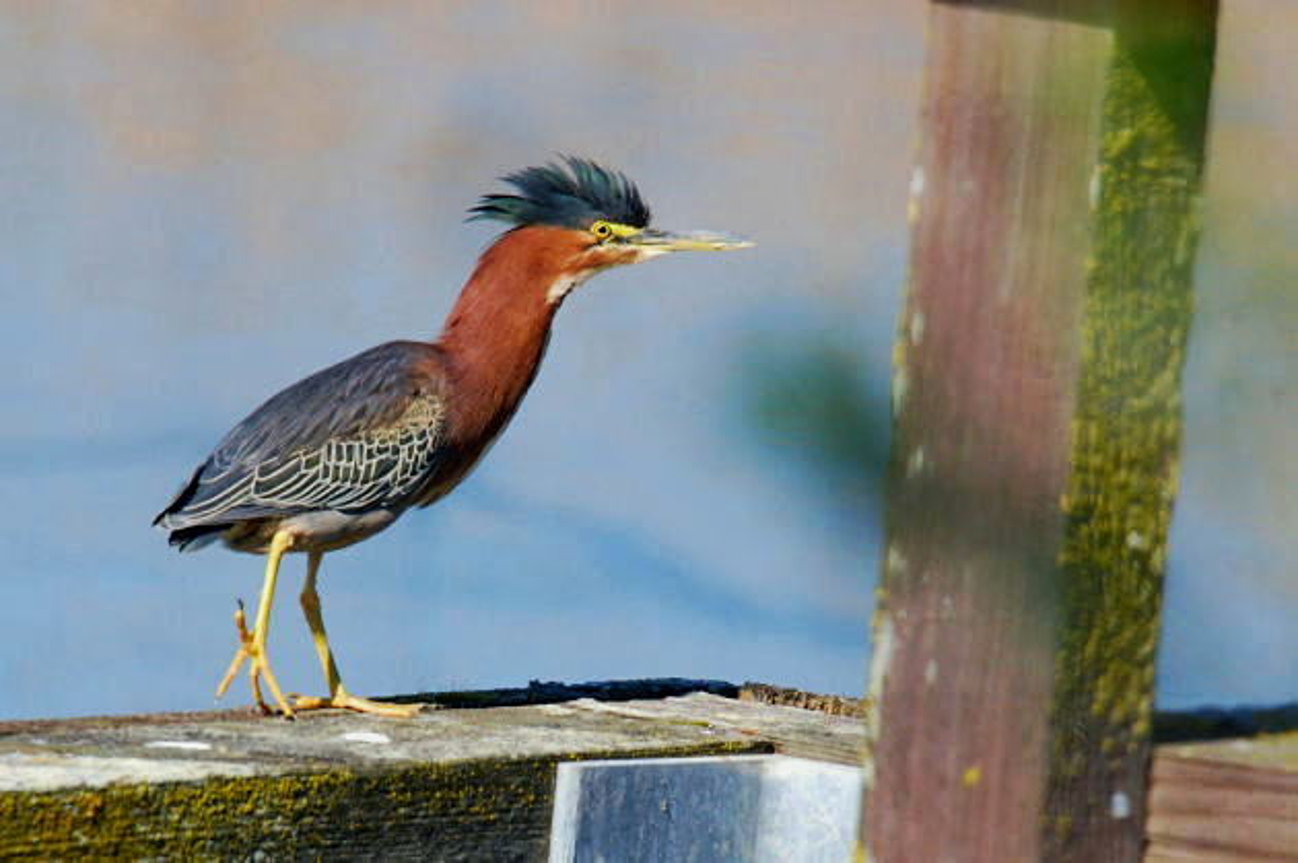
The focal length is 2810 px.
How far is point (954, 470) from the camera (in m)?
0.808
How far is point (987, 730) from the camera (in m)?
0.832
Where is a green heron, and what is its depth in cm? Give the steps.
Position in the image: (411, 404)
Edge pixels: (217, 693), (625, 178)
Apparent span = sqrt((625 - 217)**2 + (693 - 178)**2) = 657 px
Real span ~ 36.0 cm
Distance = focal length * real span / apparent span = 2810 * 36.0 / 657 = 154.0 cm
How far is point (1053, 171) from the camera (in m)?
0.810
